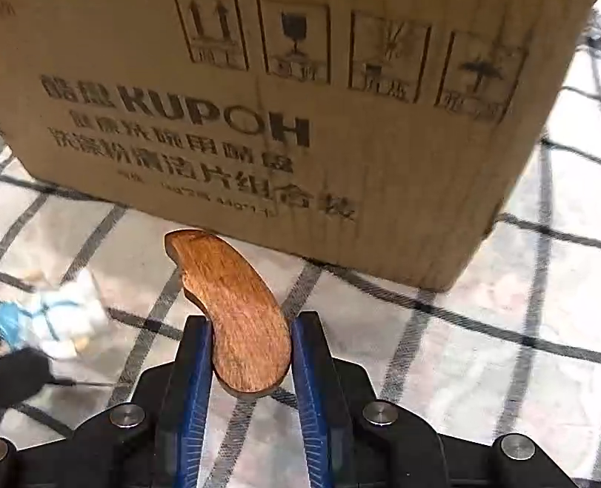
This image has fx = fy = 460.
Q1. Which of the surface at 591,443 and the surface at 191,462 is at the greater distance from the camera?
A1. The surface at 591,443.

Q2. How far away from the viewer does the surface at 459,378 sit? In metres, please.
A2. 0.177 meters.

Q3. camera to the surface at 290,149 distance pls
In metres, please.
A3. 0.137 meters.

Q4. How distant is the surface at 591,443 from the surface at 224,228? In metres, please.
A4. 0.195 meters.

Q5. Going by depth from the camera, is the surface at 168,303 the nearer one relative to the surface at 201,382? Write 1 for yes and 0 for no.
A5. 0

